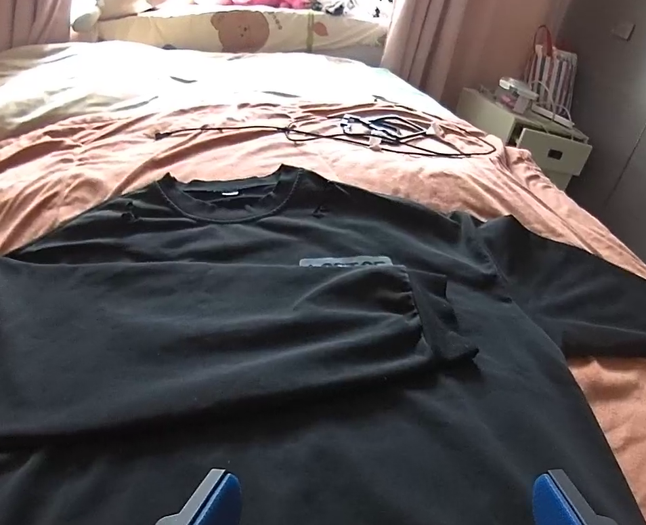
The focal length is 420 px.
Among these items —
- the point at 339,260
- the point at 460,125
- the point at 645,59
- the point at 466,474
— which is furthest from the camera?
the point at 645,59

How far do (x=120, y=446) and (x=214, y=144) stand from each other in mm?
487

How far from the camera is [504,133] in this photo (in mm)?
1341

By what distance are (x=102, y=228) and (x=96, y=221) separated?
16 mm

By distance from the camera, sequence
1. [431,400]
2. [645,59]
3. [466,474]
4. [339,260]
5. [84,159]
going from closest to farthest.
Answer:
[466,474] < [431,400] < [339,260] < [84,159] < [645,59]

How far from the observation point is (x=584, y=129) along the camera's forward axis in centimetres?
144.2

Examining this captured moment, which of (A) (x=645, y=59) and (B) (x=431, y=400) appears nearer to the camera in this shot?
(B) (x=431, y=400)

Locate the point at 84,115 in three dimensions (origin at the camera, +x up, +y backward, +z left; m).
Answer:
(0.321, -0.714, 0.481)

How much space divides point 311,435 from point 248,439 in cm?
4.4

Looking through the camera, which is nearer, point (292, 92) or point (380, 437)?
point (380, 437)

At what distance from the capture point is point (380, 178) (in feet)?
1.88

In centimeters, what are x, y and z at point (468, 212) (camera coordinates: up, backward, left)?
(7.3, -54.3, -19.4)

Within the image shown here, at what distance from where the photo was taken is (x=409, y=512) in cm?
22.2

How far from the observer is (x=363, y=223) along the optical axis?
493 millimetres

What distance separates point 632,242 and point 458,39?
3.351ft

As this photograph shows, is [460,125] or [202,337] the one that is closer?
[202,337]

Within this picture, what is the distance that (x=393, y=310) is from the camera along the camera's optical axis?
37.1 cm

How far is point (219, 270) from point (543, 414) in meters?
0.32

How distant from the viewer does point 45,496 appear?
0.20 metres

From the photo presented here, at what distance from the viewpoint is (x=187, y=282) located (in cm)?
38.4

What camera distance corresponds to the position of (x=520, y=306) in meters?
0.41

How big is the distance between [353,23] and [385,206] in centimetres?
125.1

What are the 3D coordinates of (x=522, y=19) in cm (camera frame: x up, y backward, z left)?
(106.3, -138.6, -74.6)
